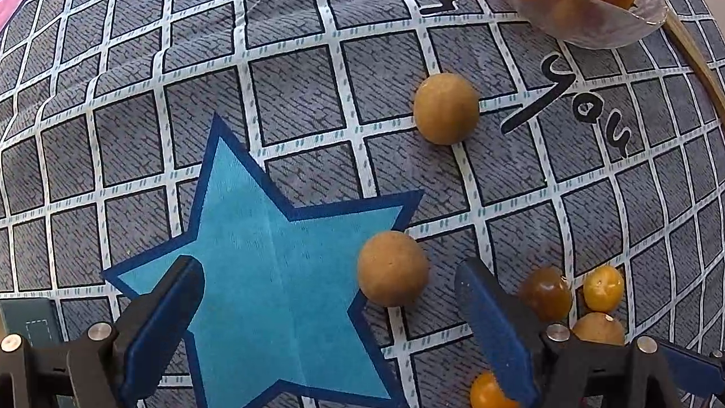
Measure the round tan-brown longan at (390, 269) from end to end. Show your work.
Real size ≈ 2.4 cm
Edges: (357, 269), (429, 269)
Size in the image = 429 - 357 = 72 px
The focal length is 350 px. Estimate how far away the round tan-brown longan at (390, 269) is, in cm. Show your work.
Distance from the camera = focal length * real size / size in the image = 350 * 2.4 / 72 = 11.7 cm
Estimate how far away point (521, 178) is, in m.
0.13
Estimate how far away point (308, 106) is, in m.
0.14
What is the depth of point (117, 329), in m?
0.07
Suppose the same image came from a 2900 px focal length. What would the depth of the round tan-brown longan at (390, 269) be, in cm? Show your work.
Distance from the camera = focal length * real size / size in the image = 2900 * 2.4 / 72 = 96.7 cm
